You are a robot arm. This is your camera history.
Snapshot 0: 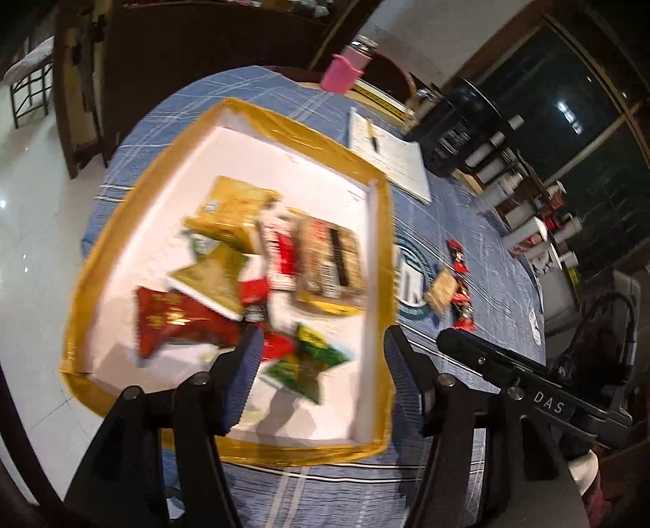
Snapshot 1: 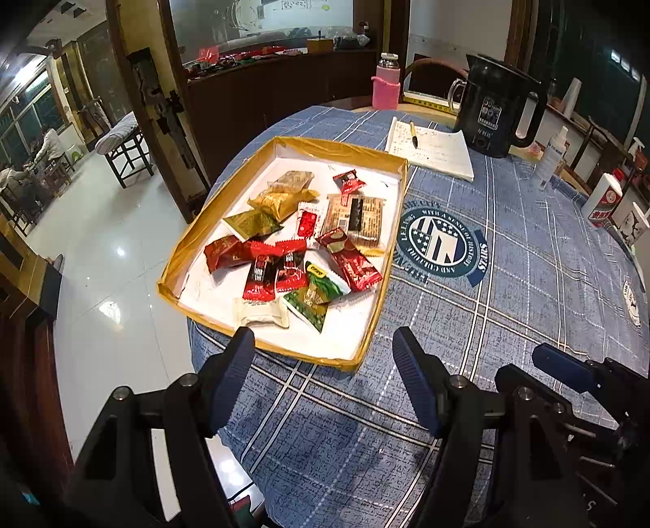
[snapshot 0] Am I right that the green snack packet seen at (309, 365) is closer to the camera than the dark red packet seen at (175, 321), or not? nope
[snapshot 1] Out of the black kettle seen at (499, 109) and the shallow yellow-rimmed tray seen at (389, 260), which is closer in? shallow yellow-rimmed tray
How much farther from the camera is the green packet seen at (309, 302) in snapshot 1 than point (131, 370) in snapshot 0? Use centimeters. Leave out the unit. 10.5
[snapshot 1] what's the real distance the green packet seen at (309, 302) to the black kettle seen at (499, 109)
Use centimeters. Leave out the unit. 55.1
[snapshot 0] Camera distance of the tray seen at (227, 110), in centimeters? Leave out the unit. 23.6
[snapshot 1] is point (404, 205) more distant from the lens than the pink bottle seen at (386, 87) nope
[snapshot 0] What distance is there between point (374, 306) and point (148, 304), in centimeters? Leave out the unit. 19.0
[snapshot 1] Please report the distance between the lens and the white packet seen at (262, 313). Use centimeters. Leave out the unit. 23.0
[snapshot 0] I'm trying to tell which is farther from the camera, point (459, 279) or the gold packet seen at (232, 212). point (459, 279)
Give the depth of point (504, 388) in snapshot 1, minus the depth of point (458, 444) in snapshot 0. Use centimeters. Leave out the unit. 5.1
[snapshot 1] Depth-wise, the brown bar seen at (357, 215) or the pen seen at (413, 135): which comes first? brown bar
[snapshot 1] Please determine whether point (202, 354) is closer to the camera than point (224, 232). yep
